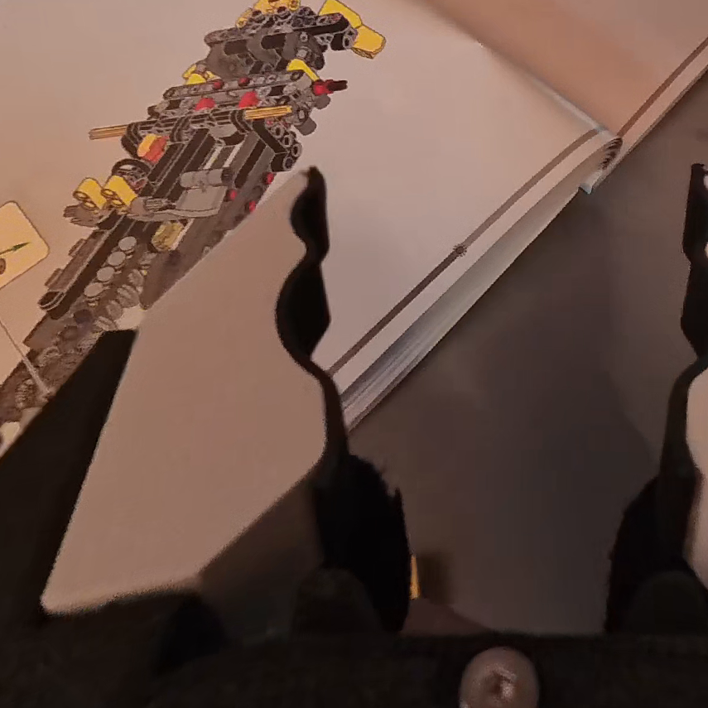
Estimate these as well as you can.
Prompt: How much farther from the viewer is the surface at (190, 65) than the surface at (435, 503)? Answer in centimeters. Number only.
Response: 4.5

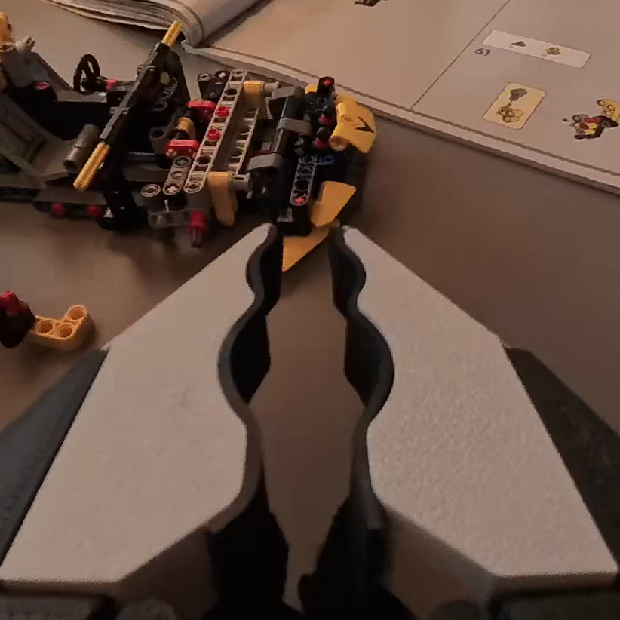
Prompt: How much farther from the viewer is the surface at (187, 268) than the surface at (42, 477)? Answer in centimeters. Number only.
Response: 16.5

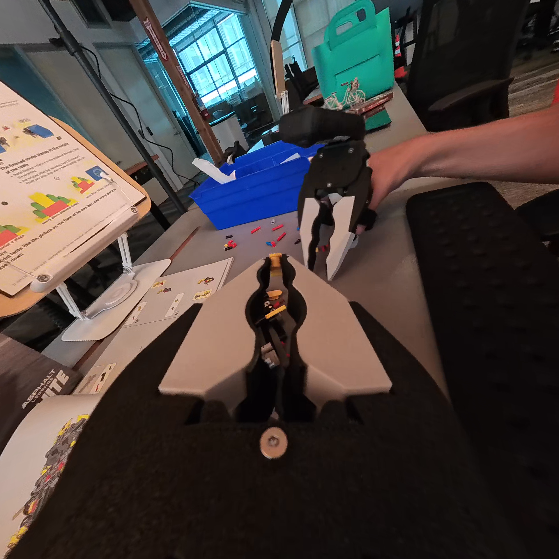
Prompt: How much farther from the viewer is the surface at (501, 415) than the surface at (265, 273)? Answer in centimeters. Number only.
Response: 2.1

